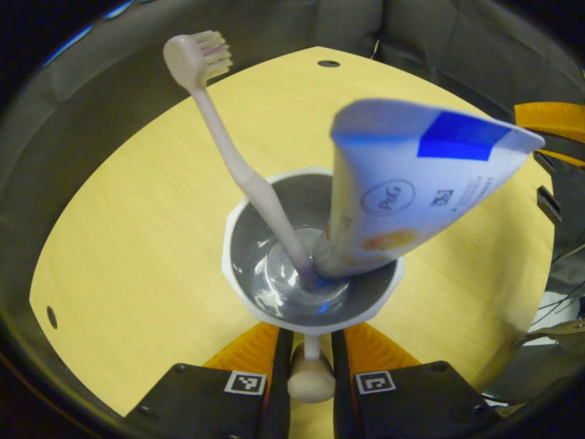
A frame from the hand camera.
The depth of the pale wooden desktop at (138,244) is 239 millimeters.
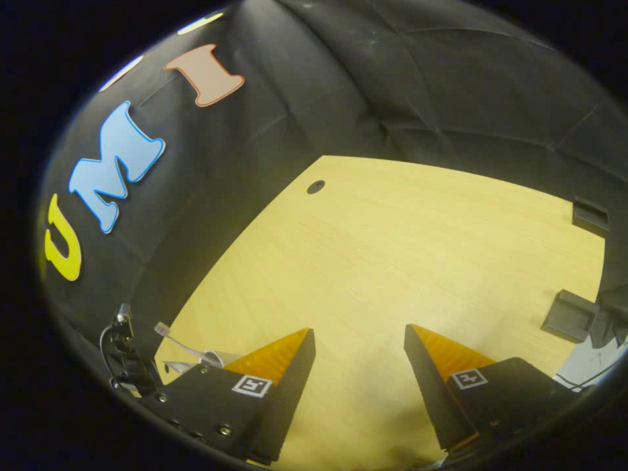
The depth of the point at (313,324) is 312 millimeters.
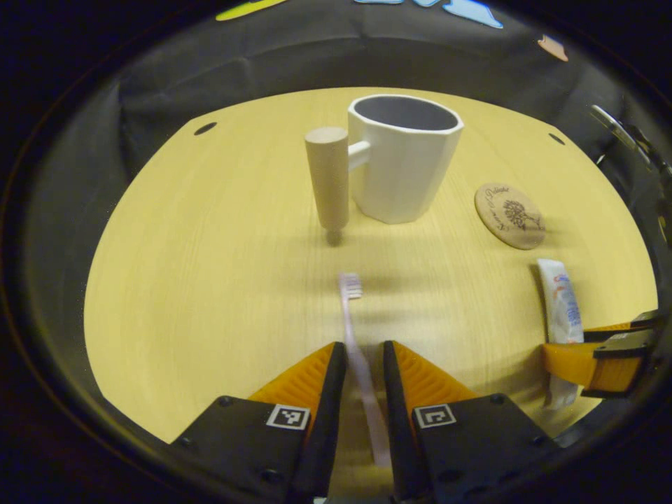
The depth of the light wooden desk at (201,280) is 186 millimeters.
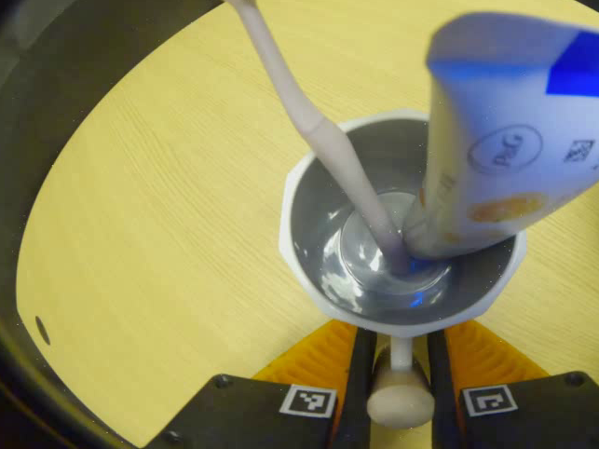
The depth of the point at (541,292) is 163 millimeters.
